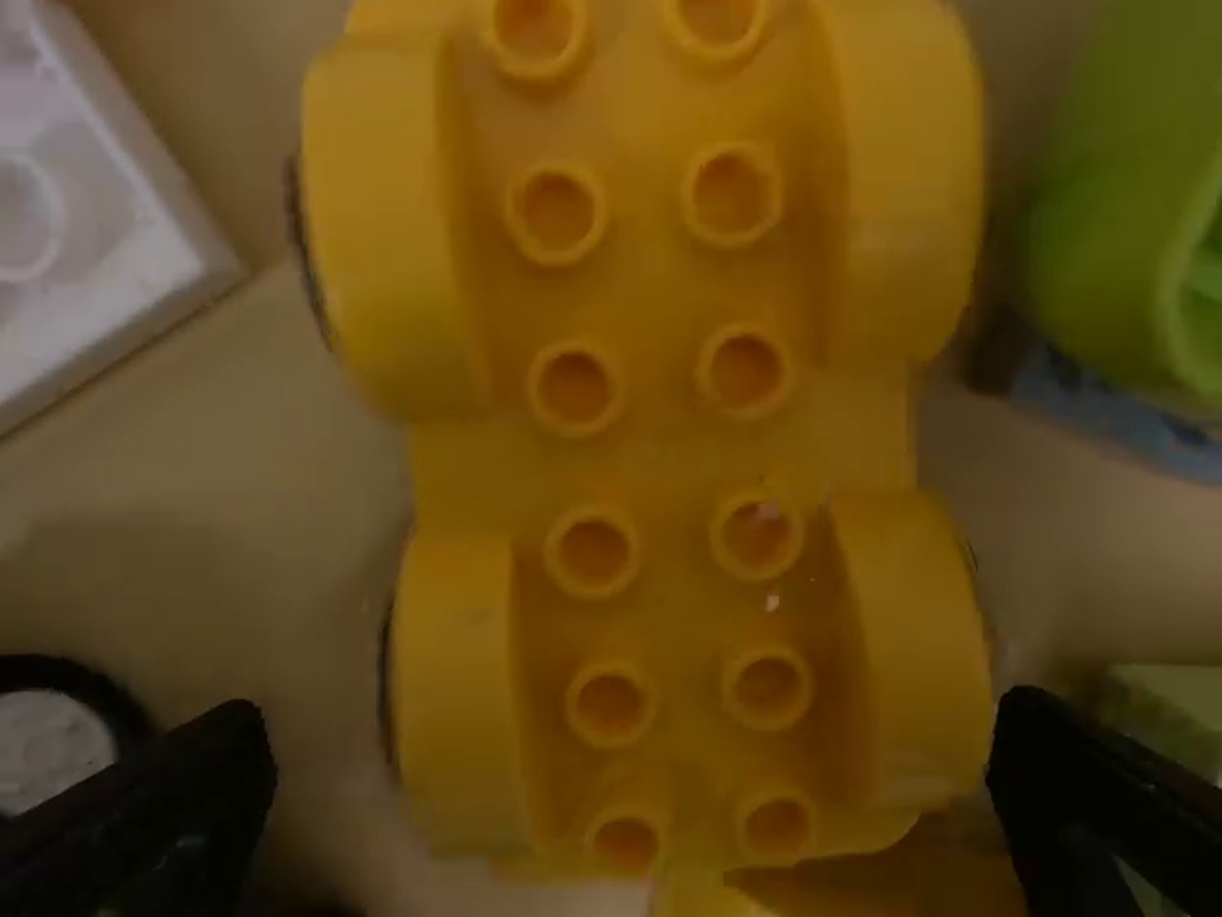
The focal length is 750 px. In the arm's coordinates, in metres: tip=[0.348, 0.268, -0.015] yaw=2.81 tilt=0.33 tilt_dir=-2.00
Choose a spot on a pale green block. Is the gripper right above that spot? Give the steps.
Pale green block: pixel (1169, 711)
Spot straight below the gripper: (631, 736)
Offset right in the image ≈ 0.065 m
Offset up in the image ≈ 0.005 m
Image right, in the arm's axes = (cos(yaw), sin(yaw)) = (cos(2.81), sin(2.81)) = (-0.946, 0.326)
Image up, in the arm's axes = (-sin(yaw), cos(yaw)) = (-0.326, -0.946)
Move = offset right × image right + offset up × image up = 0.065 × (-0.946, 0.326) + 0.005 × (-0.326, -0.946) = (-0.063, 0.016) m
New position = tip + move = (0.348, 0.268) + (-0.063, 0.016) = (0.285, 0.284) m
Length of the move = √((-0.063)² + 0.016²) = 0.065 m
Lined up (within 0.02 m)? 0.065 ≥ 0.02, so no
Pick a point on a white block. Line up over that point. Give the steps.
White block: pixel (77, 211)
Spot straight below the gripper: (631, 736)
Offset right in the image ≈ -0.059 m
Offset up in the image ≈ 0.063 m
Image right, in the arm's axes = (cos(yaw), sin(yaw)) = (cos(2.81), sin(2.81)) = (-0.946, 0.326)
Image up, in the arm's axes = (-sin(yaw), cos(yaw)) = (-0.326, -0.946)
Move = offset right × image right + offset up × image up = -0.059 × (-0.946, 0.326) + 0.063 × (-0.326, -0.946) = (0.035, -0.079) m
New position = tip + move = (0.348, 0.268) + (0.035, -0.079) = (0.383, 0.189) m
Length of the move = √(0.035² + (-0.079)²) = 0.086 m
Lined up before the move (within 0.02 m)? 0.086 ≥ 0.02, so no
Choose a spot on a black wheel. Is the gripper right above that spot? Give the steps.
Black wheel: pixel (56, 738)
Spot straight below the gripper: (631, 736)
Offset right in the image ≈ -0.070 m
Offset up in the image ≈ 0.002 m
Image right, in the arm's axes = (cos(yaw), sin(yaw)) = (cos(2.81), sin(2.81)) = (-0.946, 0.326)
Image up, in the arm's axes = (-sin(yaw), cos(yaw)) = (-0.326, -0.946)
Move = offset right × image right + offset up × image up = -0.070 × (-0.946, 0.326) + 0.002 × (-0.326, -0.946) = (0.066, -0.025) m
New position = tip + move = (0.348, 0.268) + (0.066, -0.025) = (0.414, 0.243) m
Length of the move = √(0.066² + (-0.025)²) = 0.071 m
Lined up (within 0.02 m)? 0.071 ≥ 0.02, so no
